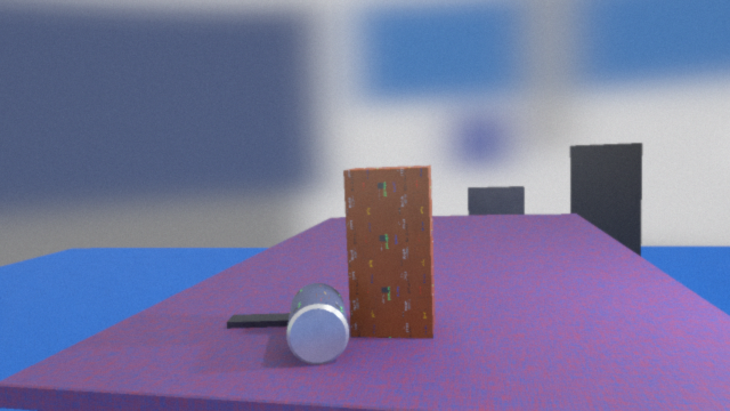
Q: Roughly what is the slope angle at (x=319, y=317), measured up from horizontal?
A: 90°
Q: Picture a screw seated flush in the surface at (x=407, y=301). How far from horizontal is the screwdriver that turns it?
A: 0°
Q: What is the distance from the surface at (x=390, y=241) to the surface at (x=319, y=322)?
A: 14 centimetres
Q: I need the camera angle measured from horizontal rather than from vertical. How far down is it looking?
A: 6°
